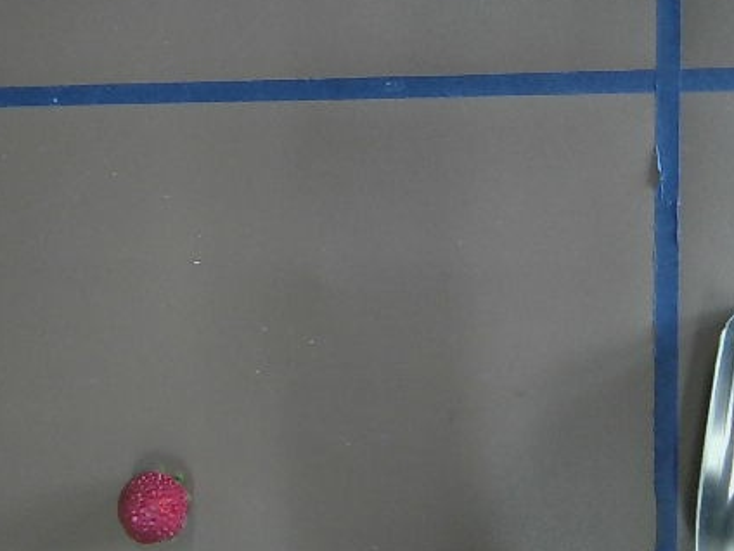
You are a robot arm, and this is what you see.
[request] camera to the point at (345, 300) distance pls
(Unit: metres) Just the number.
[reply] 0.372
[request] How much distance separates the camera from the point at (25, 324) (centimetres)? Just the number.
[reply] 39.9
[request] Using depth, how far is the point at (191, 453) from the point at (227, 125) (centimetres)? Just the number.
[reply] 15.7
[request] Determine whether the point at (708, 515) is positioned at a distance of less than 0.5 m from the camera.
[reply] yes
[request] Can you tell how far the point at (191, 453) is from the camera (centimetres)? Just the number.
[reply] 38.6
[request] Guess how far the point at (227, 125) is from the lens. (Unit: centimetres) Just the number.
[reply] 38.0
